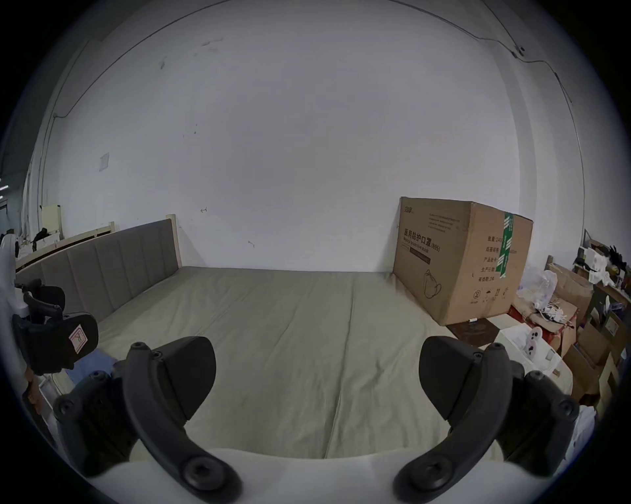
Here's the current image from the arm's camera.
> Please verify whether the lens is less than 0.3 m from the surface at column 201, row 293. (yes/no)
no
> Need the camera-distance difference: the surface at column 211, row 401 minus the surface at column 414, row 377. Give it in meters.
-0.088
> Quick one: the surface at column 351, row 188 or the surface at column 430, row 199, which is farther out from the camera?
surface at column 351, row 188
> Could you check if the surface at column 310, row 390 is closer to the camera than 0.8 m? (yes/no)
yes
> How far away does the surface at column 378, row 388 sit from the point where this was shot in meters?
0.380
